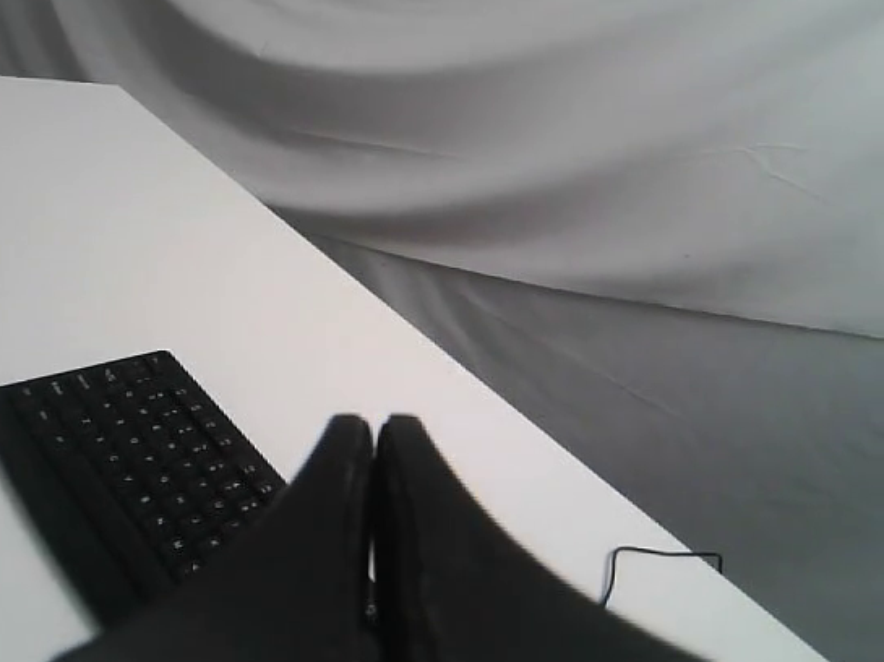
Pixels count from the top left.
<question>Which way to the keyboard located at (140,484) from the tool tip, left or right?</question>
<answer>left</answer>
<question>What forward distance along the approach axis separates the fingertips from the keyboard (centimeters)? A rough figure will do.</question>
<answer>32</answer>
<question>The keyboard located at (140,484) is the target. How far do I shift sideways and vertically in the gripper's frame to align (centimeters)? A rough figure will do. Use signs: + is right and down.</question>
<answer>[-13, 21]</answer>
